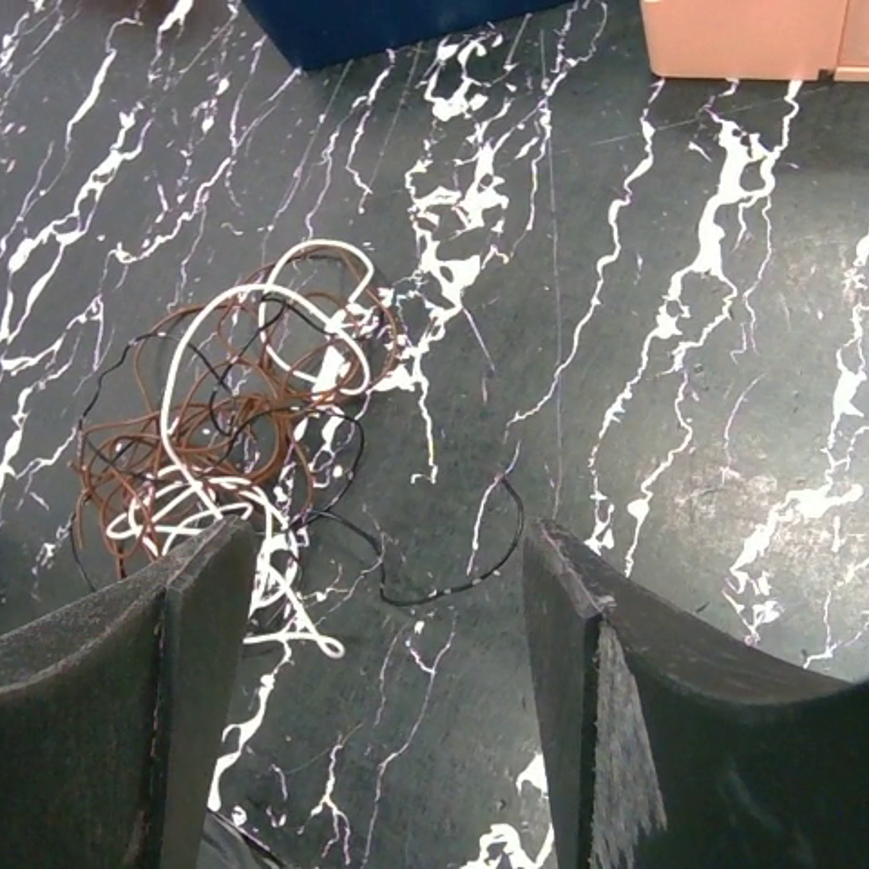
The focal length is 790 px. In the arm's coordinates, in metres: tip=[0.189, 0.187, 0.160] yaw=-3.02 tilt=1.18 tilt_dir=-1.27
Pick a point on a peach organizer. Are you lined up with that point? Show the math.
Peach organizer: pixel (866, 40)
Going straight down, the gripper lands at: (560, 594)
Gap right in the picture ~ 0.123 m
Gap up in the picture ~ 0.180 m
Picture right, in the arm's axes = (cos(yaw), sin(yaw)) = (cos(-3.02), sin(-3.02)) = (-0.993, -0.121)
Picture up, in the arm's axes = (-sin(yaw), cos(yaw)) = (0.121, -0.993)
Move = gap right * picture right + gap up * picture up = 0.123 * (-0.993, -0.121) + 0.180 * (0.121, -0.993) = (-0.100, -0.194) m
New position = tip + move = (0.189, 0.187) + (-0.100, -0.194) = (0.089, -0.007) m
Length of the move = sqrt((-0.100)**2 + (-0.194)**2) = 0.218 m
Lined up (within 0.02 m)? 0.218 >= 0.02, so no
